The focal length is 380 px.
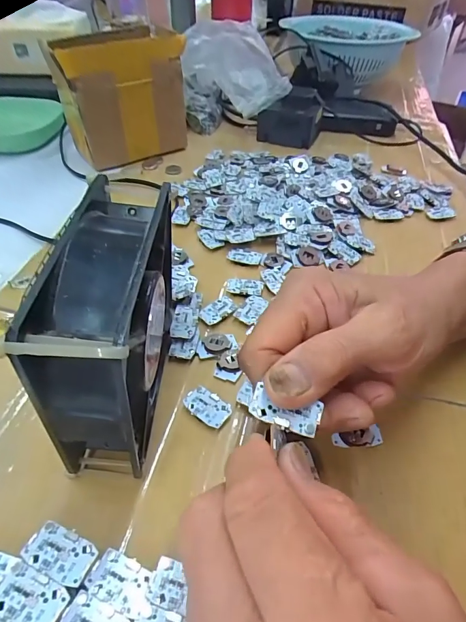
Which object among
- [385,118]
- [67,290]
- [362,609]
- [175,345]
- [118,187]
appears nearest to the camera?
[362,609]

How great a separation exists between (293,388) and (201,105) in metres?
0.496

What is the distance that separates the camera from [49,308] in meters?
0.147

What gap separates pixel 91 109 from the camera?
0.408 meters

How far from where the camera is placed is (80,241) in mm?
161

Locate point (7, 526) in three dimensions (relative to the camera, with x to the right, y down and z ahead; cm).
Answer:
(-11.8, 11.2, 19.8)

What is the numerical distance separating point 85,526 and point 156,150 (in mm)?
418

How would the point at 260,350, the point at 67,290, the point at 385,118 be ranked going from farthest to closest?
the point at 385,118 → the point at 260,350 → the point at 67,290

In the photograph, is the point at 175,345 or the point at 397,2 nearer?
the point at 175,345

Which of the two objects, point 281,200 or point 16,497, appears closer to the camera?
point 16,497

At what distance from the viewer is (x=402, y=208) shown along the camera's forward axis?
1.316ft

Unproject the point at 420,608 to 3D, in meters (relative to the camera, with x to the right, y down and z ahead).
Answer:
(0.051, 0.080, 0.103)

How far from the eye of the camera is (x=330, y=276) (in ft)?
0.617

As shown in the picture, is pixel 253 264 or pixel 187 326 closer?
pixel 187 326

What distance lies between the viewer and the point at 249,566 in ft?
0.322

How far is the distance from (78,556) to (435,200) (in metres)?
0.438

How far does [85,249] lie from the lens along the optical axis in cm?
16.0

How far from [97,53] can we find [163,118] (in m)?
0.092

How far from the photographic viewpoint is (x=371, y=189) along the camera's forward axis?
1.346 feet

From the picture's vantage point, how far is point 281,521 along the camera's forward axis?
10.2 cm

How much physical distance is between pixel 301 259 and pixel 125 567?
0.256 m

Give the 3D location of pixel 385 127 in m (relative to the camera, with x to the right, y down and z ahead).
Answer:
(0.218, -0.261, 0.541)

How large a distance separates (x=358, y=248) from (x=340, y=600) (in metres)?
0.304
